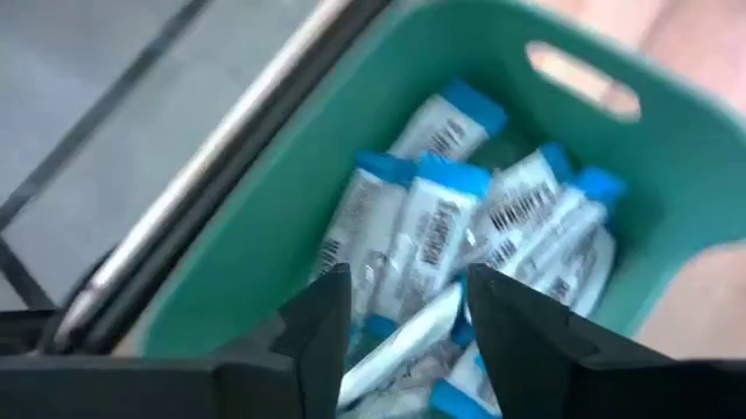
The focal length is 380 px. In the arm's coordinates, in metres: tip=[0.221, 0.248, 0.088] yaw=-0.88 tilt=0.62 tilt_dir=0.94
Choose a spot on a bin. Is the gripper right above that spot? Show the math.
Bin: at (653, 175)
Where the gripper would land: (425, 290)
Error right in the picture ≈ 0.095 m
Error up in the picture ≈ 0.043 m
Picture right, in the arm's axes = (cos(yaw), sin(yaw)) = (cos(-0.88), sin(-0.88)) = (0.637, -0.771)
Picture up, in the arm's axes = (-sin(yaw), cos(yaw)) = (0.771, 0.637)
Move = error right × picture right + error up × picture up = 0.095 × (0.637, -0.771) + 0.043 × (0.771, 0.637) = (0.094, -0.046) m
Goal = tip + move = (0.221, 0.248) + (0.094, -0.046) = (0.315, 0.202) m
Length of the move = √(0.094² + (-0.046)²) = 0.105 m
Lined up (within 0.02 m)? 0.105 ≥ 0.02, so no
